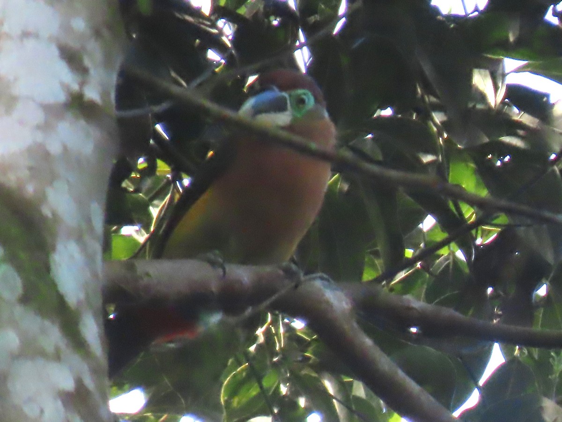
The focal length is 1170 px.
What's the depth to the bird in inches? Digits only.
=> 32.4
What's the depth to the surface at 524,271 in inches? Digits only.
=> 31.4
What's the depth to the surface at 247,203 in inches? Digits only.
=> 32.4
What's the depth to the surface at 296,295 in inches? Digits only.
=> 28.6
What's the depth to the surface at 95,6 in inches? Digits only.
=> 24.8
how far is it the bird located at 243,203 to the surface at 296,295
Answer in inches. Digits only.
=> 4.6
